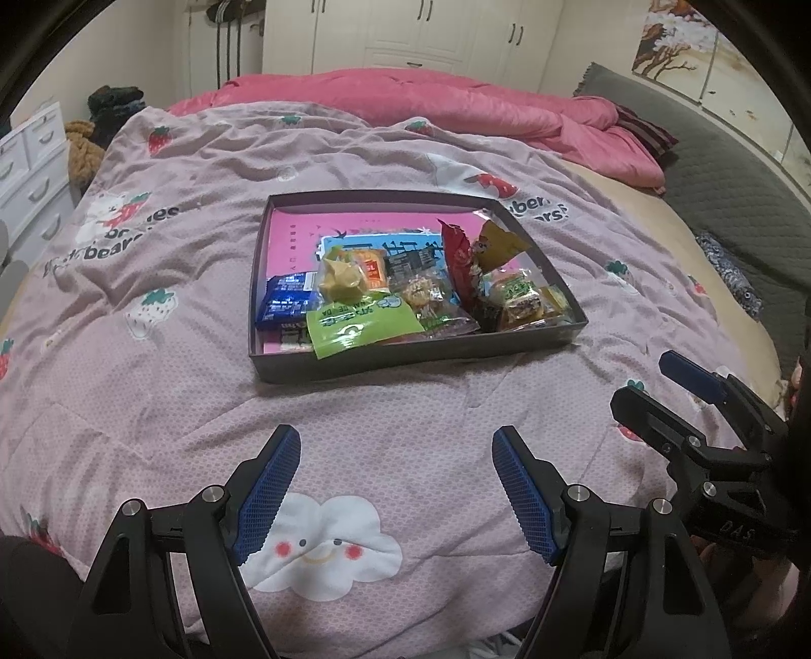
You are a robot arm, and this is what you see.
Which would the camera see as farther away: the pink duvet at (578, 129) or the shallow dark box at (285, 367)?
The pink duvet is more distant.
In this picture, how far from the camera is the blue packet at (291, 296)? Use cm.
Maybe 23.3 cm.
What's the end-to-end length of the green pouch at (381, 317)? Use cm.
That's around 7.4 cm.
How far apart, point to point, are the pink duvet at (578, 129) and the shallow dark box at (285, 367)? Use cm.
I'd say 127.7 cm.
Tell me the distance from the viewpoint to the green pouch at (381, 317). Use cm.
Close to 21.4 cm.
